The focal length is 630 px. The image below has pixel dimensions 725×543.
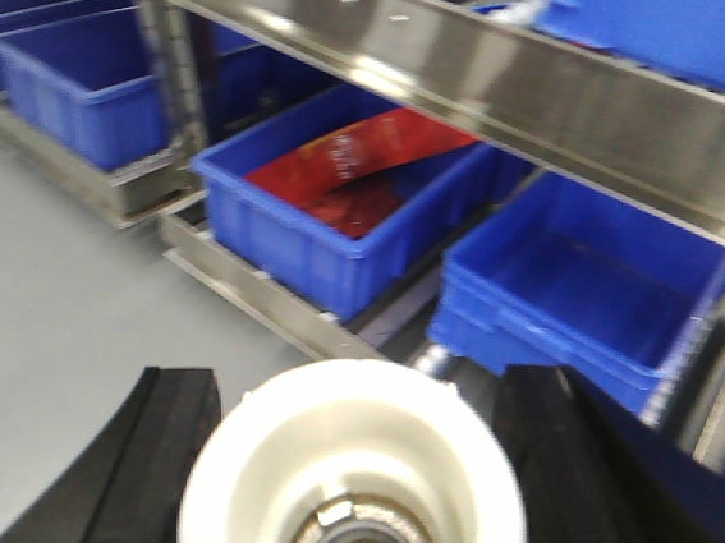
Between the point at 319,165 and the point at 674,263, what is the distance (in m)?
0.666

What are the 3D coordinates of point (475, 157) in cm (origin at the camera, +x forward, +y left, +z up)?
(123.5, -22.1, 22.4)

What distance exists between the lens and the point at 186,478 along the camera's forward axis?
9.2 centimetres

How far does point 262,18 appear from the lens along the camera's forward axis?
77.3 centimetres

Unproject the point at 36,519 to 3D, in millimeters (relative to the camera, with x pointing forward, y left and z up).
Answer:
(76, 38, -29)

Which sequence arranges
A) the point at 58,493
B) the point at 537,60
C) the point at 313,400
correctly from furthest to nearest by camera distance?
1. the point at 537,60
2. the point at 313,400
3. the point at 58,493

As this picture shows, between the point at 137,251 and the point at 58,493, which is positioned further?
the point at 137,251

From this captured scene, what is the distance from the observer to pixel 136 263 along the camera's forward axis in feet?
3.618

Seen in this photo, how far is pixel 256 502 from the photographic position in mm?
95

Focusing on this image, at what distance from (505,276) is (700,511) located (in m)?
1.065

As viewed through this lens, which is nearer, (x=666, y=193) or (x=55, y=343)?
(x=666, y=193)

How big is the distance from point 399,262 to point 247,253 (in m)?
0.256

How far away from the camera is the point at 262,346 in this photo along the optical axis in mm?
1230

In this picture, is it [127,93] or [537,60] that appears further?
[127,93]

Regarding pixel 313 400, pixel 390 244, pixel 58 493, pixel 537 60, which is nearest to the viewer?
pixel 58 493

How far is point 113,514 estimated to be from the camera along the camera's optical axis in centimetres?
7.8

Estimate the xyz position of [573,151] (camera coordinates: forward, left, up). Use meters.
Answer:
(0.543, -0.181, 0.104)

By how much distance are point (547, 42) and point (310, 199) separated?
2.327 ft

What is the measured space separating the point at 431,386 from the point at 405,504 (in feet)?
0.067

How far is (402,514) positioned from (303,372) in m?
0.029

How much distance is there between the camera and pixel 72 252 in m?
1.086

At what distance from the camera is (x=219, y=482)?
0.090m

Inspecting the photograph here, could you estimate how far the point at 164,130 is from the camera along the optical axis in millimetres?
1318
